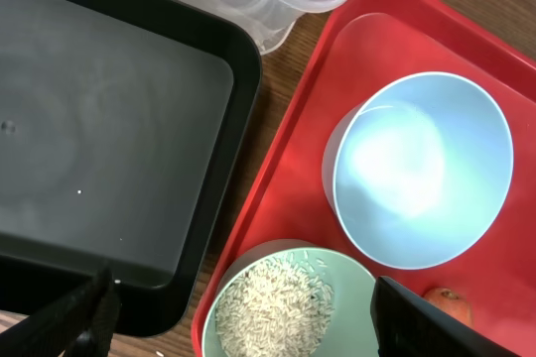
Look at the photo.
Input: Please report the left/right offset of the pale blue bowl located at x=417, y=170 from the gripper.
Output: Lining my fingers up with the pale blue bowl located at x=417, y=170 takes a sideways move of 13.0 centimeters to the right.
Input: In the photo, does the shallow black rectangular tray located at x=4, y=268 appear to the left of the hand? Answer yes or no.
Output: yes
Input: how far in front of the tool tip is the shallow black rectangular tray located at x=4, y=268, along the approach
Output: The gripper's remaining advance to be level with the shallow black rectangular tray located at x=4, y=268 is 8.8 centimeters.
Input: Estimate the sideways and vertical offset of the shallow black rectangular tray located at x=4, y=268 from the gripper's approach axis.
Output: To line the gripper up with the shallow black rectangular tray located at x=4, y=268 in its own frame, it should move 15.4 centimeters to the left and 6.9 centimeters down.
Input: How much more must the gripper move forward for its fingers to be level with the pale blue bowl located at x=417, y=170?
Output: In the pointing direction, the distance still to close between the jaws and the pale blue bowl located at x=417, y=170 is 15.0 centimeters.
